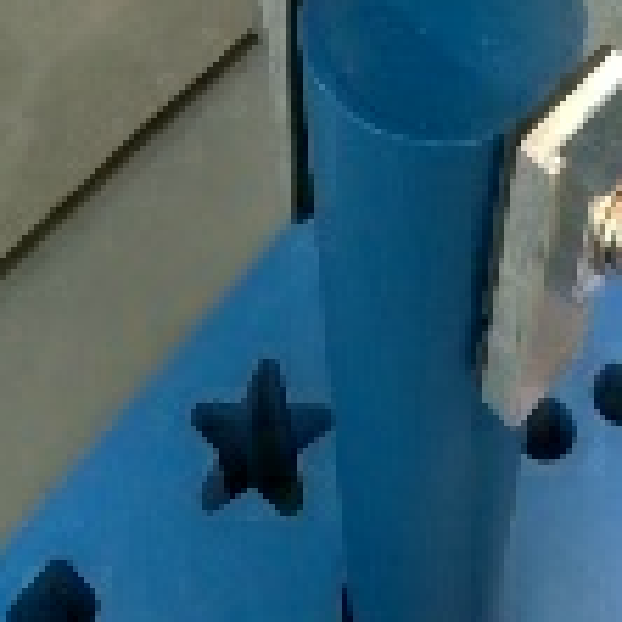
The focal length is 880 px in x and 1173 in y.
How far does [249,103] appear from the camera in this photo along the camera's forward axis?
1.406 ft

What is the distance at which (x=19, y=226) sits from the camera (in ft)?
1.286

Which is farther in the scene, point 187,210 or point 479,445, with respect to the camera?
point 187,210

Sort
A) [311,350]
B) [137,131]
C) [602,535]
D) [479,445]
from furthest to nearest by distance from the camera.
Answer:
[137,131] → [311,350] → [602,535] → [479,445]

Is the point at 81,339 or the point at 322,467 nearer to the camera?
the point at 322,467

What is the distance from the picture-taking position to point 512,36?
0.125m

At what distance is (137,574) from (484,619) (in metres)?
0.103

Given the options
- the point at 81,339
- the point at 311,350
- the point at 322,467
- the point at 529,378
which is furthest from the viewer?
the point at 81,339

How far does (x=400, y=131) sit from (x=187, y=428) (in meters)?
0.173

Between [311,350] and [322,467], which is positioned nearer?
[322,467]

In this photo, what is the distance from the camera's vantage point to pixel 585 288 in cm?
12.7

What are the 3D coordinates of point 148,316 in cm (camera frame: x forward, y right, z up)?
(36.9, -6.7, -0.2)

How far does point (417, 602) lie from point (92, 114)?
27.6cm

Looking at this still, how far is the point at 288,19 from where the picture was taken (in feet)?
0.456

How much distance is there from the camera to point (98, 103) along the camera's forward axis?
411 mm

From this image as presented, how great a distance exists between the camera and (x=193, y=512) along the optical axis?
0.261 m

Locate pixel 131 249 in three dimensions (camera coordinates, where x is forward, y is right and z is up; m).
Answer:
(0.389, -0.077, 0.019)

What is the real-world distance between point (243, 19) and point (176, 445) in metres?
0.221

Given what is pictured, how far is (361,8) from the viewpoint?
130mm

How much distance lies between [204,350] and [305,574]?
0.073 meters

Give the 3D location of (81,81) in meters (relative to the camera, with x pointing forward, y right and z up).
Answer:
(0.408, -0.102, 0.076)

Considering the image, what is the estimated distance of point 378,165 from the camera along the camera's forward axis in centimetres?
12.1

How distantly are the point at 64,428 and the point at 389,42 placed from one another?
0.252m
